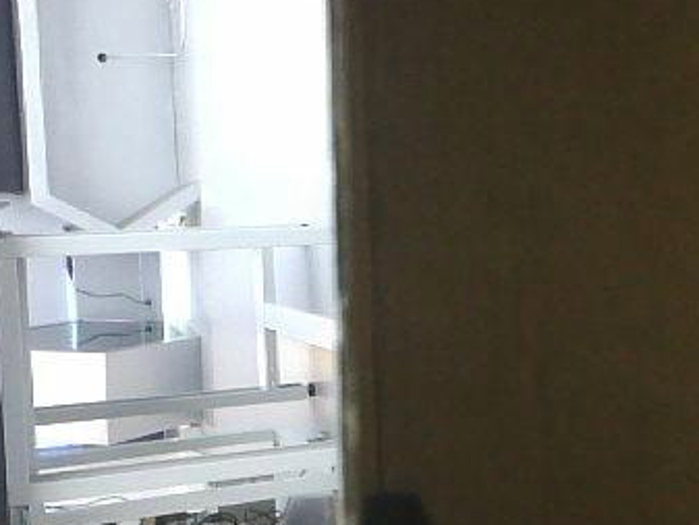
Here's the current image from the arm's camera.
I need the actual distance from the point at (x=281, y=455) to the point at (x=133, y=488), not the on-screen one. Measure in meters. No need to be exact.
0.5
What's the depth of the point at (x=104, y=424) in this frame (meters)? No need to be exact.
3.6
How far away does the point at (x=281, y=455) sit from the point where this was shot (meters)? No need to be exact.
3.2
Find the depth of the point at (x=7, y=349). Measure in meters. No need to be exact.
2.5
